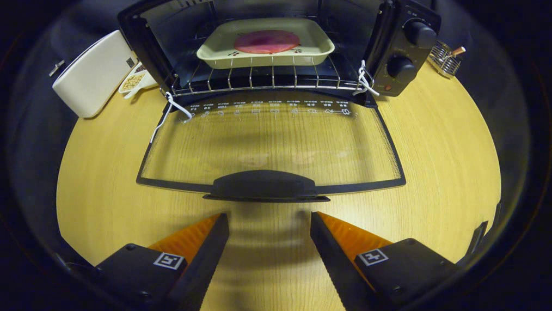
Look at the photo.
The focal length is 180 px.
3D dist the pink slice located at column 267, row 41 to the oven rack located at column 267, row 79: 6.2 cm
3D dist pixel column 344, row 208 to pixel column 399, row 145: 12.4 cm
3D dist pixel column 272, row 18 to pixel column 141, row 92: 29.3 cm
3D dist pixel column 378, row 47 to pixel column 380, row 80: 5.1 cm
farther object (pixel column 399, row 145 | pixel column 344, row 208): pixel column 399, row 145
